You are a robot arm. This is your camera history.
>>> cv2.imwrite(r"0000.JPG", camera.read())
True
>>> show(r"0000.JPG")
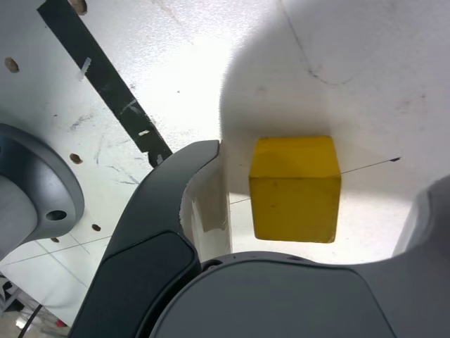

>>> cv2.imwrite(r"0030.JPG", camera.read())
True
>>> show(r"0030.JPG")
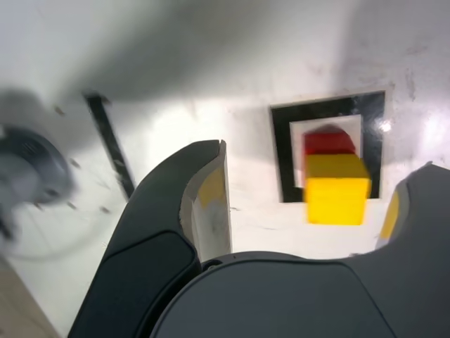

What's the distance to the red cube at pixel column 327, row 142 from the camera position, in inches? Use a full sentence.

Seen from the camera, the red cube at pixel column 327, row 142 lies at a depth of 9.2 inches.

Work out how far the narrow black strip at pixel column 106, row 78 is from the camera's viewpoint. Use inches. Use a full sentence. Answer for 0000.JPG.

The distance between the lens and the narrow black strip at pixel column 106, row 78 is 6.1 inches.

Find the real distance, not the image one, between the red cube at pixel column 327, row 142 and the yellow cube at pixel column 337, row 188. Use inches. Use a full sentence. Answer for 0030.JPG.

From the red cube at pixel column 327, row 142 to the yellow cube at pixel column 337, row 188 it is 2.3 inches.

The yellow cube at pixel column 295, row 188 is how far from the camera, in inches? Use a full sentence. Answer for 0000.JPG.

The distance between the lens and the yellow cube at pixel column 295, row 188 is 4.8 inches.

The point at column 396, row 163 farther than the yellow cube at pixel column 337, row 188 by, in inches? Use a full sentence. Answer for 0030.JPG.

The front-to-back separation from the yellow cube at pixel column 337, row 188 back to the point at column 396, row 163 is 2.5 inches.

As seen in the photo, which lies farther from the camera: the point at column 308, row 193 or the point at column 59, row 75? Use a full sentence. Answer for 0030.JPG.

Between the point at column 308, row 193 and the point at column 59, row 75, the greater distance from the camera belongs to the point at column 59, row 75.

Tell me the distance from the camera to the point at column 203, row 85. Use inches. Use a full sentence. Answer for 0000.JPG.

As far as I can tell, the point at column 203, row 85 is 5.8 inches from the camera.

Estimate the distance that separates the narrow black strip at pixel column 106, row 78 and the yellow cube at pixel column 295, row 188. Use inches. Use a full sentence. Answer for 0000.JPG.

The segment joining the narrow black strip at pixel column 106, row 78 and the yellow cube at pixel column 295, row 188 has a length of 4.7 inches.

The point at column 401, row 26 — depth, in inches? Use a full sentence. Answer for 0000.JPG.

The camera depth at the point at column 401, row 26 is 4.5 inches.

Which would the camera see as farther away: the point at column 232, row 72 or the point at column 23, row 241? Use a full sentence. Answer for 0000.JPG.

Measured from the camera, the farther of the point at column 232, row 72 and the point at column 23, row 241 is the point at column 23, row 241.

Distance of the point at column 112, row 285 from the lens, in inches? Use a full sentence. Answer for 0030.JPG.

The z-distance from the camera to the point at column 112, row 285 is 2.5 inches.

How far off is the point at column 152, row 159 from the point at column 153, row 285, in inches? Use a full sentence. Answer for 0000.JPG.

In the real scene, the point at column 153, row 285 and the point at column 152, row 159 are separated by 5.0 inches, point to point.

